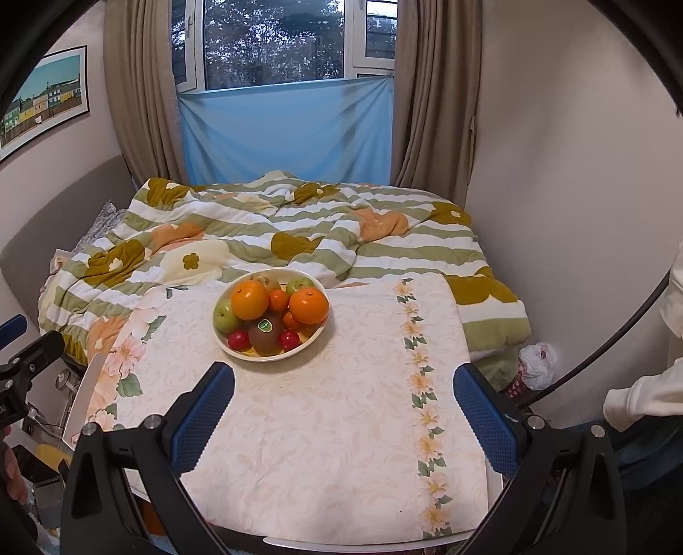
- How far back from the lens is the spot at (296, 322)? Report lengths in centimeters. A rough figure will do.
= 40
- How far back from the lens is the spot at (363, 278)? Report lengths in centimeters. A rough figure will do.
= 79
- How far back from the lens is the spot at (429, 271)? Report lengths in centimeters. A rough figure will do.
= 77
- How far back from the lens is the spot at (550, 201)? Report lengths in centimeters. A rough figure will do.
= 63
- How far back from the lens is the spot at (208, 463)? Report lengths in centimeters. A rough figure will do.
= 26
- How far back from the lens is the spot at (229, 203)? Report lengths in centimeters. A rough figure will do.
= 99
